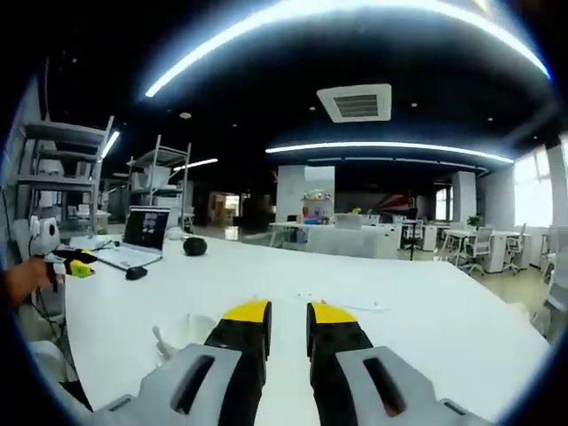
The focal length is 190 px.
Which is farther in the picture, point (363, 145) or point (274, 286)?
point (363, 145)

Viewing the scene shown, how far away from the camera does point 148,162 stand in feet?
7.95

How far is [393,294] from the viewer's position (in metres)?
0.49

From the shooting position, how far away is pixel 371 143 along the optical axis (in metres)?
3.35

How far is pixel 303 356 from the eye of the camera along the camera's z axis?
256mm

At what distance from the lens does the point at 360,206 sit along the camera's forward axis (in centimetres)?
498.0

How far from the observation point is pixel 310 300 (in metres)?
0.49

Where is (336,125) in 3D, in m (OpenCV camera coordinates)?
(0.851, -1.561, 2.978)

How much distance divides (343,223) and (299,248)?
2.01m

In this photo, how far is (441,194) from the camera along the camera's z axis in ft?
13.90

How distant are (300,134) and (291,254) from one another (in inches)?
120.09

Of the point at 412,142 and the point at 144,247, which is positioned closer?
the point at 144,247

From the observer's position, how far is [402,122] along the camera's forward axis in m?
2.43

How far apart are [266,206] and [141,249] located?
507.2cm

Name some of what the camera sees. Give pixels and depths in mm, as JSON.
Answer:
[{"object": "cup", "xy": [200, 327], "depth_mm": 243}]

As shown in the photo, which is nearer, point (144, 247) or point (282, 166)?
point (144, 247)

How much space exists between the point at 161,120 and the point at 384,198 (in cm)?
573.4

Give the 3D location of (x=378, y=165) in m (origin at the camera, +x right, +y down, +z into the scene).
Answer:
(2.600, -1.401, 4.863)
